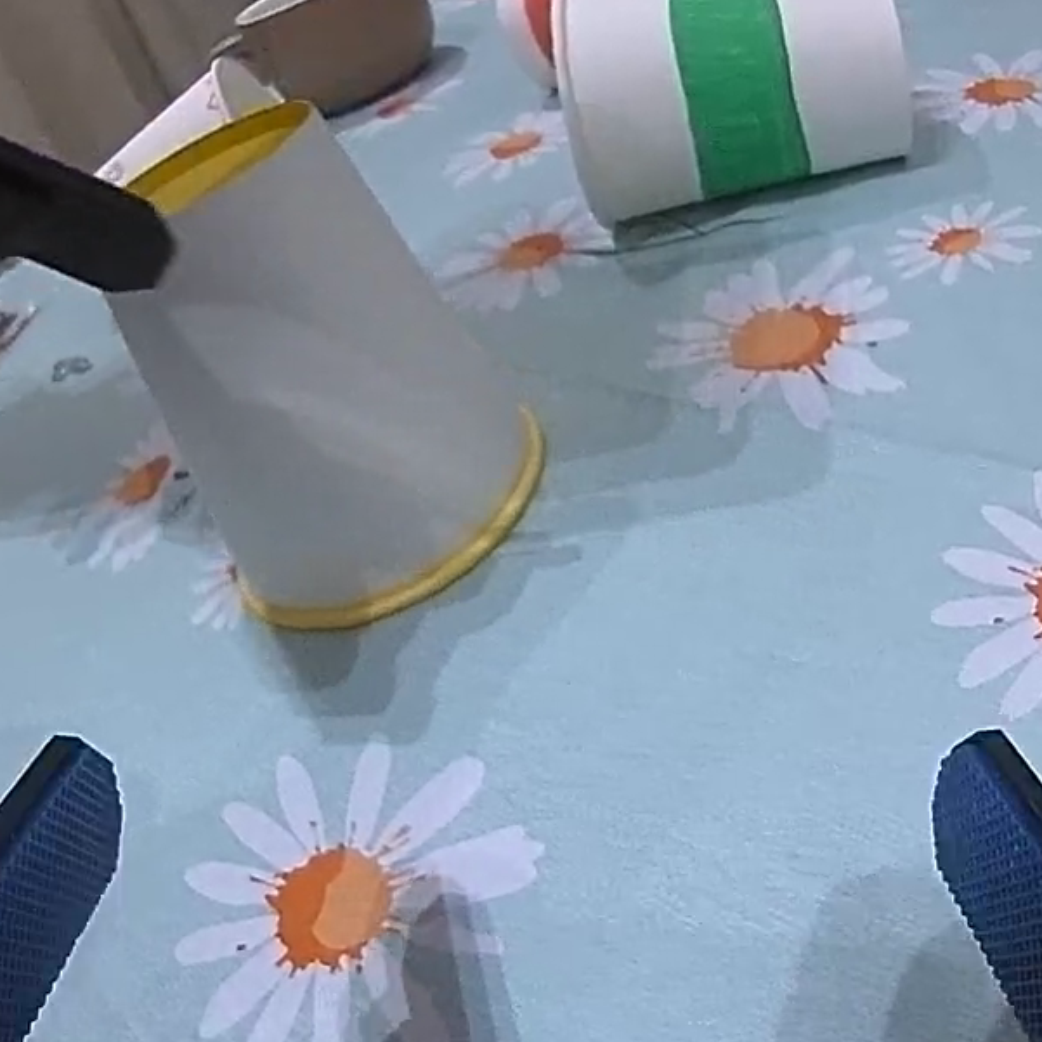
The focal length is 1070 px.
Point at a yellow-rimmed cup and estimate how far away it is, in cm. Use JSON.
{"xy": [345, 430], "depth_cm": 20.0}
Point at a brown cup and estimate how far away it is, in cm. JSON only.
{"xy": [337, 39], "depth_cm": 50.5}
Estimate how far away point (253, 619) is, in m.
0.23
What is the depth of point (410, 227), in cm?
37.4
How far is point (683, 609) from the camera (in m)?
0.19
